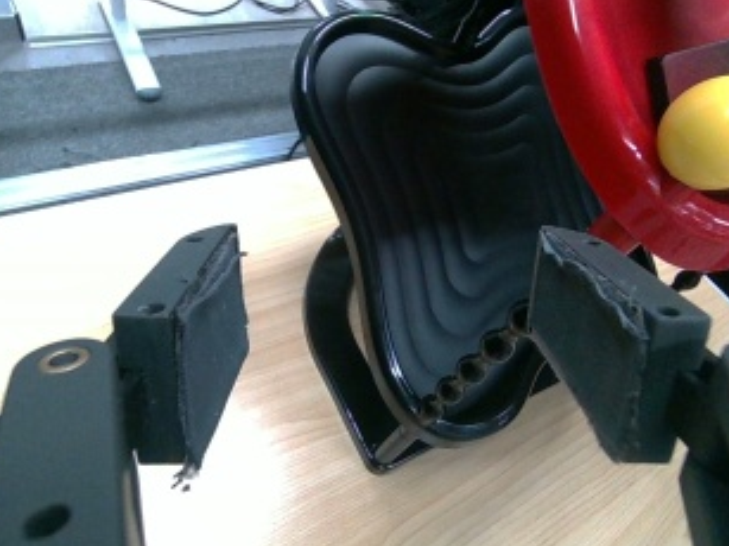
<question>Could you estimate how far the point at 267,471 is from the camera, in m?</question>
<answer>0.383 meters.</answer>
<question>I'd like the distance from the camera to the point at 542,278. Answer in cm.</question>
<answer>10.6 centimeters.</answer>
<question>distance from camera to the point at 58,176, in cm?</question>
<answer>122.2 centimeters.</answer>
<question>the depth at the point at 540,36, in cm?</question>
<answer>16.6 centimeters.</answer>
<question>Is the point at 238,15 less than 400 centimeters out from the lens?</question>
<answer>Yep.</answer>
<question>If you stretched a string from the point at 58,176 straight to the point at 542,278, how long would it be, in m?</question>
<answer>1.378 meters.</answer>
